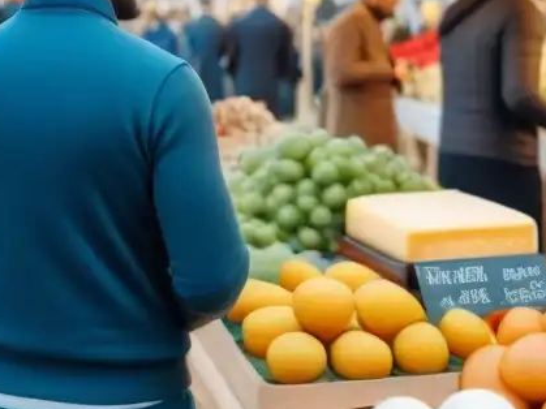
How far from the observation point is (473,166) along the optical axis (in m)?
5.65

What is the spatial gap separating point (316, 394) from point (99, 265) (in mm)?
804

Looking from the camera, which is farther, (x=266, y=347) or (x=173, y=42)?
(x=173, y=42)

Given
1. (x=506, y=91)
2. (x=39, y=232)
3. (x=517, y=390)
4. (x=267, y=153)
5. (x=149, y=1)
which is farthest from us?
(x=149, y=1)

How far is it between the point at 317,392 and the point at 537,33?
2.93 meters

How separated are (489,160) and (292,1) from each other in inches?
610

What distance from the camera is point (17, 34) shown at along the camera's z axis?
2.18 metres

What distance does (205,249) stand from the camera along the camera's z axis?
217cm

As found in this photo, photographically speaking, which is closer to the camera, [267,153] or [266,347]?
[266,347]

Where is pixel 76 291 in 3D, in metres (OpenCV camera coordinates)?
(-0.33, 0.14, 2.20)

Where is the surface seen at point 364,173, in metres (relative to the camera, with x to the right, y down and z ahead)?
(0.28, -0.09, 4.08)

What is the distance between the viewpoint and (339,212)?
4.03 meters

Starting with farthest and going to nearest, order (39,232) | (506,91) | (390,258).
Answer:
(506,91), (390,258), (39,232)

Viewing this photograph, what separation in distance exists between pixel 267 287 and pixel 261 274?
289mm

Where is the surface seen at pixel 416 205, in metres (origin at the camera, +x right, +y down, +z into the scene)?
(0.41, 0.00, 3.75)

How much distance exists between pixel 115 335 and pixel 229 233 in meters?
0.26

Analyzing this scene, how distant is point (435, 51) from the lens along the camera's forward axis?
1082 centimetres

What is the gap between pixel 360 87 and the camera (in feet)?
26.3

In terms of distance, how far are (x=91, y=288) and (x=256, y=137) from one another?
20.3 ft

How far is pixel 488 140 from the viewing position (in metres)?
5.56

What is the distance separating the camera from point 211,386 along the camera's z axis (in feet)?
11.0

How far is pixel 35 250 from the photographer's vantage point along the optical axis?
2201mm

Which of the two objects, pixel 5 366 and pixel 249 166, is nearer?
pixel 5 366
